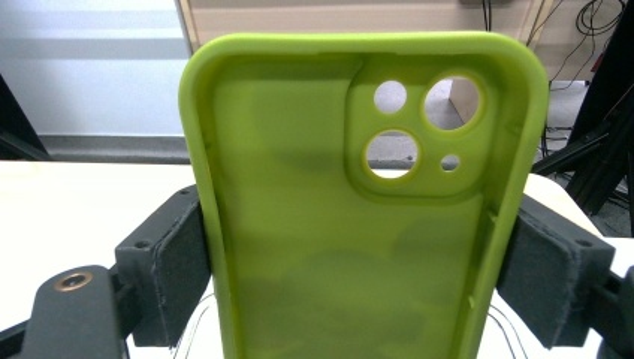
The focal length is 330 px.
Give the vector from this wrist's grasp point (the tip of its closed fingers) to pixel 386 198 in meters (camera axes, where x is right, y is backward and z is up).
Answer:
(0.009, 0.031, 0.004)

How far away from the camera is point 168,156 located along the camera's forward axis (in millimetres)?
1462

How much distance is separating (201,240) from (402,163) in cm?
137.5

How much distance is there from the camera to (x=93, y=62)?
1238mm

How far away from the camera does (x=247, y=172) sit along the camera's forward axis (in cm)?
7.9

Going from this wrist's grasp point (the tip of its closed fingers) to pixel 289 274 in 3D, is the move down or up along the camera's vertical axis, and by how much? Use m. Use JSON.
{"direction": "down", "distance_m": 0.018}

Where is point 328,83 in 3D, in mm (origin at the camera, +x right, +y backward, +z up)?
(3, -71, 21)

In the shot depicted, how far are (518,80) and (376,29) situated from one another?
117.0 cm

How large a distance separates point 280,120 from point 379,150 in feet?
4.695

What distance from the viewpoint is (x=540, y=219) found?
2.87 inches

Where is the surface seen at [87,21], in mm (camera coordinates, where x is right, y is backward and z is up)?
(-815, -1150, 566)

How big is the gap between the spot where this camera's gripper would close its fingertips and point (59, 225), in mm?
242

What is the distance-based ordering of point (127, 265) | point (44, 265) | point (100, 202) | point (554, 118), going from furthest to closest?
point (554, 118), point (100, 202), point (44, 265), point (127, 265)

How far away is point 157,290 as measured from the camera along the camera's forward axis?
0.201 ft

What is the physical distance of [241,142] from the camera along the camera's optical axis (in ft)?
0.251

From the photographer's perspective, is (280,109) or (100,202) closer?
(280,109)

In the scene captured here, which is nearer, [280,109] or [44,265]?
[280,109]

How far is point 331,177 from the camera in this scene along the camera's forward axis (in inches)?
3.12

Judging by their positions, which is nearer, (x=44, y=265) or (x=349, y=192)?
(x=349, y=192)

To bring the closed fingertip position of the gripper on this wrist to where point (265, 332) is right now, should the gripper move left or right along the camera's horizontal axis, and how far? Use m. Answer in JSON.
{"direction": "left", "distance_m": 0.024}

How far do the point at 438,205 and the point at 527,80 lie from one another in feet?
0.111

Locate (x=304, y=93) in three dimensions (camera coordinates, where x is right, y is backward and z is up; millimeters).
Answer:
(-2, -72, 19)

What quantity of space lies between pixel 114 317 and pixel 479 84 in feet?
0.261

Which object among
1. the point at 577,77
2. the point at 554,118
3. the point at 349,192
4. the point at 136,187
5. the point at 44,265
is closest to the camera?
the point at 349,192

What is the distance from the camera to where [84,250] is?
0.222m

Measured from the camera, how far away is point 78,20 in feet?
3.762

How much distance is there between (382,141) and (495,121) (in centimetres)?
148.9
